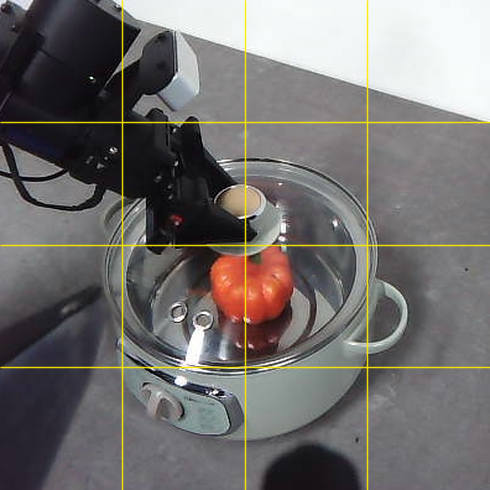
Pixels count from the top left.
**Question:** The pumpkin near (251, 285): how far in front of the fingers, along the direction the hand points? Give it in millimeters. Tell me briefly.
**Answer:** Roughly 326 mm.

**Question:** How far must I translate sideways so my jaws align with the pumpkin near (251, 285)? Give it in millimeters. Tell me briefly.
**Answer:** Something like 45 mm left.

